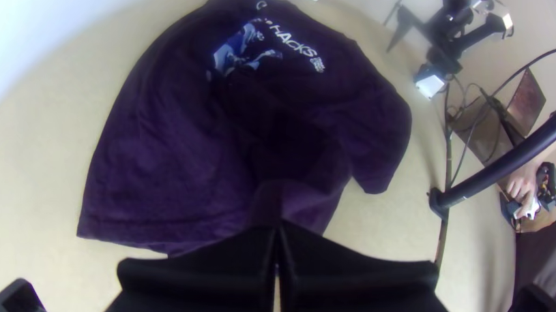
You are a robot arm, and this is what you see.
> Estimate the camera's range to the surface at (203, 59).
28.8 centimeters
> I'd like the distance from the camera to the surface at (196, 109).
25.2 centimeters
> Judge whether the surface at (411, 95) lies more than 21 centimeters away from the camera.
Yes
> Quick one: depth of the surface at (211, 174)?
23.3 centimeters
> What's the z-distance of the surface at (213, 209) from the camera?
21.9 centimeters
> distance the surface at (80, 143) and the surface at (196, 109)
16.2 centimeters
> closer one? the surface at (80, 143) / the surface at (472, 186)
The surface at (80, 143)
